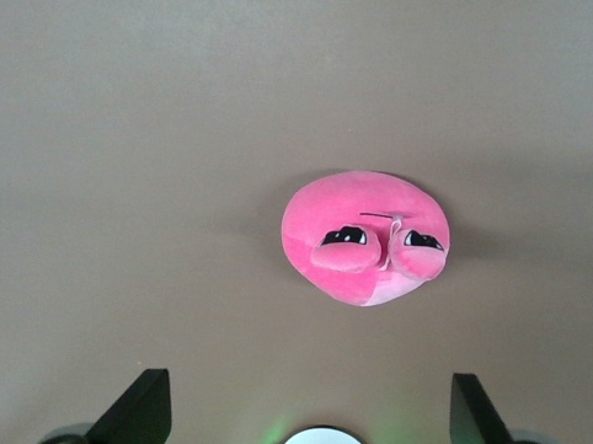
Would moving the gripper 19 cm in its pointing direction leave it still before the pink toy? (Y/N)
Y
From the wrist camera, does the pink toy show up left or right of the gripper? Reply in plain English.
My answer: right.
